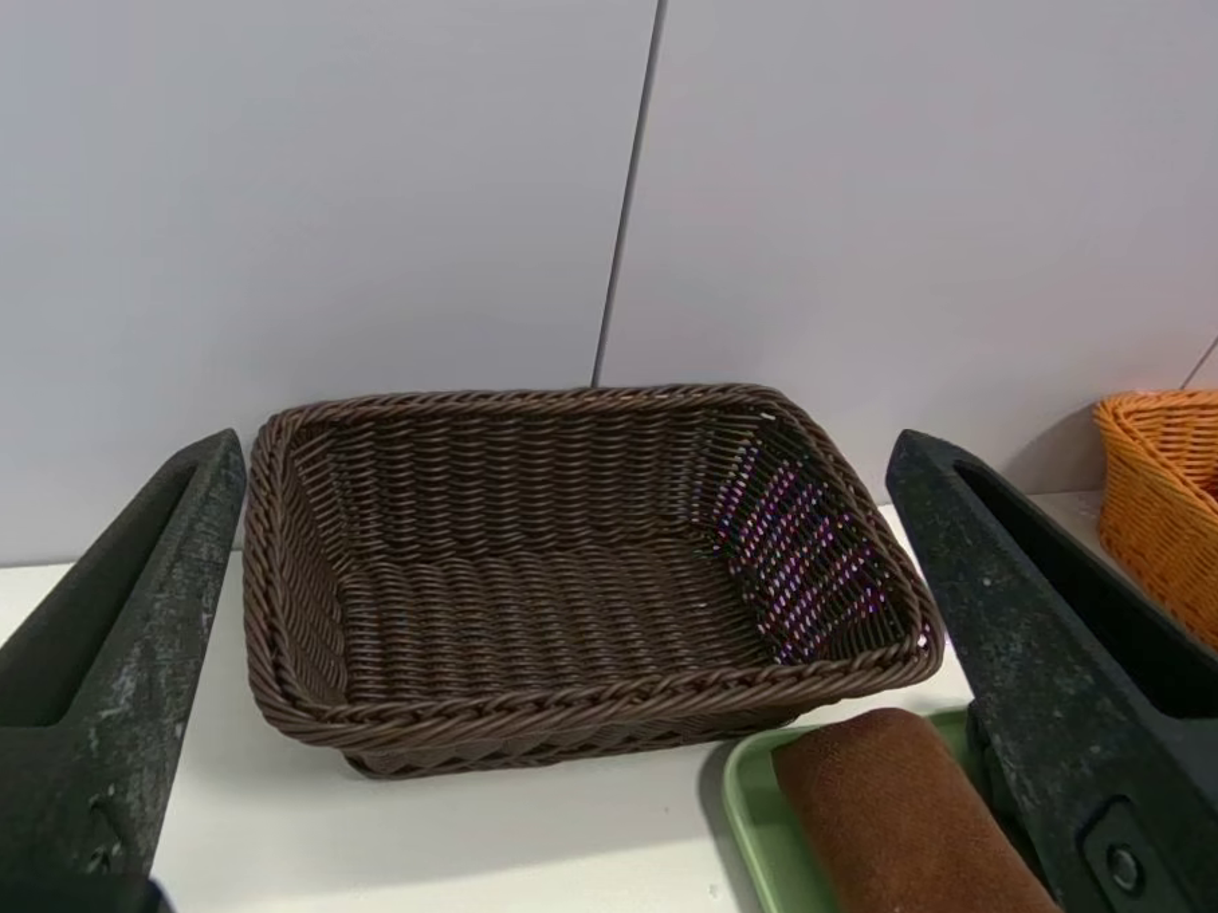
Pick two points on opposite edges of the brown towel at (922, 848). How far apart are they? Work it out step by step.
True size ≈ 7.3 cm
Opposite edges: (840, 906), (985, 805)
Apparent size = √((985 - 840)² + (906 - 805)²) = 177 px
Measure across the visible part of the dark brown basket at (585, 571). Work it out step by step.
True size ≈ 18.7 cm
Opposite edges: (573, 390), (604, 752)
Apparent size = √((604 - 573)² + (752 - 390)²) = 363 px
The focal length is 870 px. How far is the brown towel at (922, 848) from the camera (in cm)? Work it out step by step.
Distance from the camera = focal length · true size / apparent size = 870 · 7.3 / 177 = 35.9 cm
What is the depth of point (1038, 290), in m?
0.491
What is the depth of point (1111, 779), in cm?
7.5
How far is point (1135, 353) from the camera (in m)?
0.537
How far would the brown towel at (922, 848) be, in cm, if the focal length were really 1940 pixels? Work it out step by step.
Distance from the camera = focal length · true size / apparent size = 1940 · 7.3 / 177 = 80.0 cm
